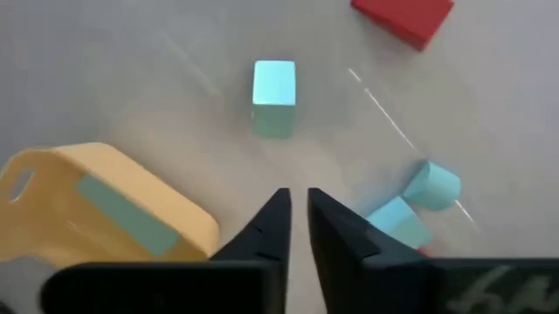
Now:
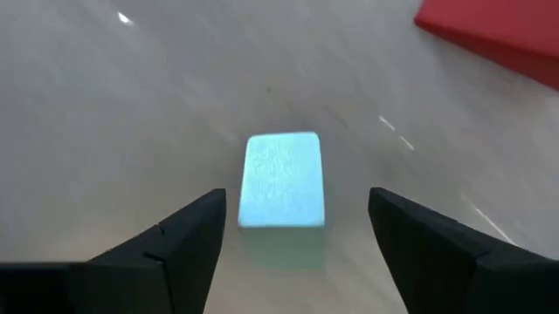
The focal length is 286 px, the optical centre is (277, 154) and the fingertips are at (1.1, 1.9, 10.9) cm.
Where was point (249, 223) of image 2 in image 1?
[257, 102]
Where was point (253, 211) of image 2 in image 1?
[259, 97]
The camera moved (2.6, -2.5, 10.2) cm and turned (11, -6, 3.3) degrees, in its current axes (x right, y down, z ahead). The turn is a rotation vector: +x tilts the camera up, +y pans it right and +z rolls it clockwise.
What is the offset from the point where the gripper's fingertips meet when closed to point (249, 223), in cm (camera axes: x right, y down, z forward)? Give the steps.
In image 1: (257, 102)
Lens distortion: small
With the camera's turn undone = (257, 102) rotated by (-11, 6, -3.3) degrees = (286, 158)
Parallax in y = 158 − 223 = -65 px
Pixels from centre = 158 − 154 = 4 px
Depth = (focal length × move down − pixels from centre × move ahead) ÷ parallax = (286 × (-2.5) − 4 × 10.2) ÷ (-65) = (-715 − 40.8) ÷ (-65) = -755.8 ÷ (-65) = 11.6 cm
Right of the camera = (x − centre x) × depth ÷ focal length = (249 − 277) × 11.6 ÷ 286 = -1.1 cm
Down from the camera = (y − centre y) × depth ÷ focal length = (223 − 154) × 11.6 ÷ 286 = 2.8 cm
From the fingertips = (right, down, depth) − fingertips = (-1.1, 2.8, 11.6) − (1.1, 1.9, 10.9) = (-2.2, 0.9, 0.7) cm
Is that point where the fingertips would close? maybe
